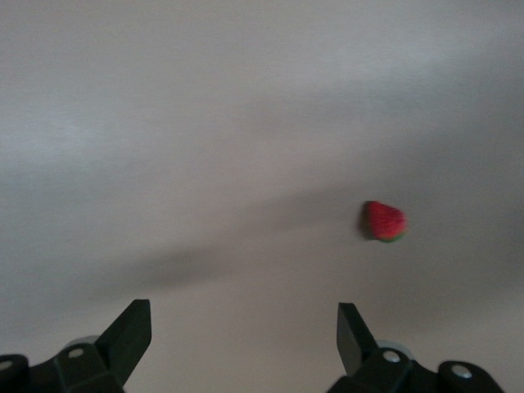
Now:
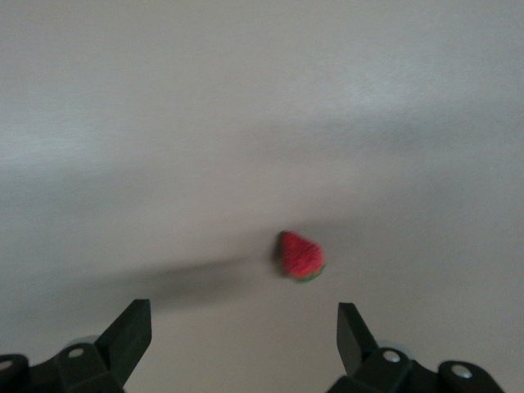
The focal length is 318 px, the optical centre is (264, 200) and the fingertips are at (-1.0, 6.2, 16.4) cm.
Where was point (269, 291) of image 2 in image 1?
[359, 251]
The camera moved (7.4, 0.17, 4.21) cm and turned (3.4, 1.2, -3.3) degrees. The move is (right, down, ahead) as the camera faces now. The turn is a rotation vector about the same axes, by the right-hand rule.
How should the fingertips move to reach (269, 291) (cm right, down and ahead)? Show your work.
Match in image 1: (359, 251)
Lens distortion: small
Corrected for the turn = (359, 251) rotated by (-3.4, -1.2, 3.3) degrees = (349, 275)
Parallax in x = 349 − 269 = 80 px
Pixels from centre = 349 − 264 = 85 px
Depth = (focal length × move right − pixels from centre × move ahead) ÷ parallax = (318 × 7.4 − 85 × 4.21) ÷ 80 = (2353.2 − 357.85) ÷ 80 = 1995.35 ÷ 80 = 24.9 cm
Right of the camera = (x − centre x) × depth ÷ focal length = (269 − 264) × 24.9 ÷ 318 = 0.4 cm
Down from the camera = (y − centre y) × depth ÷ focal length = (291 − 200) × 24.9 ÷ 318 = 7.1 cm
Offset = (right, down, depth) − fingertips = (0.4, 7.1, 24.9) − (-1.0, 6.2, 16.4) = (1.4, 0.9, 8.5) cm
Between the fingers? no
